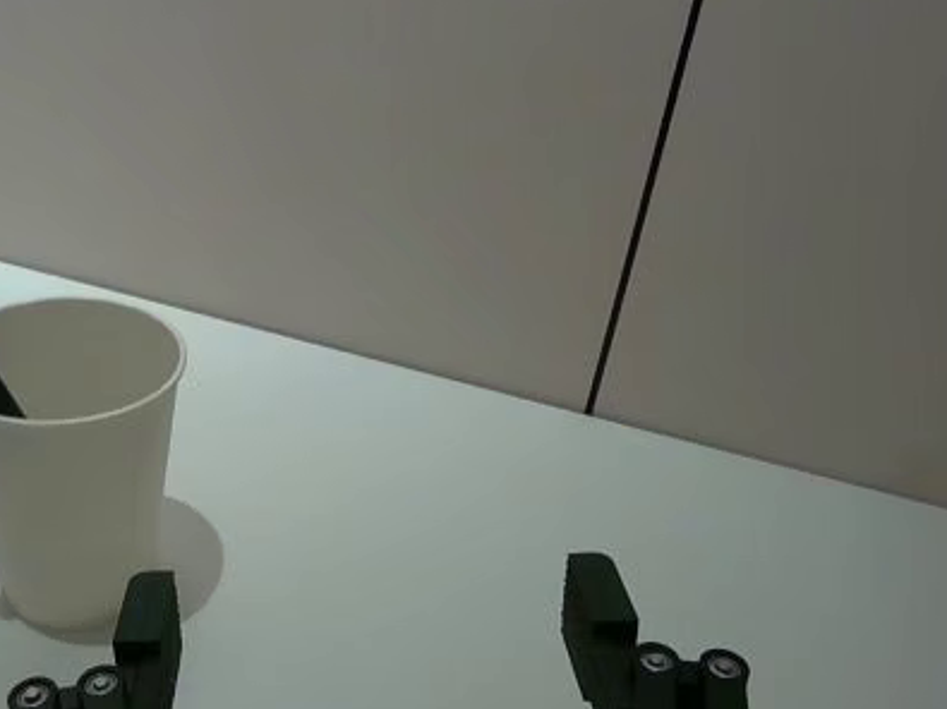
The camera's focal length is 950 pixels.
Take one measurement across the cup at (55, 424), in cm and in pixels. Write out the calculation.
Physical size ≈ 13.3 cm
Edges: (39, 626), (66, 299)
Apparent size = √((66 - 39)² + (626 - 299)²) = 328 px
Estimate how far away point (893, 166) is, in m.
0.436
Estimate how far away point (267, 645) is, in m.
0.390
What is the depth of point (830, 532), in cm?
48.1
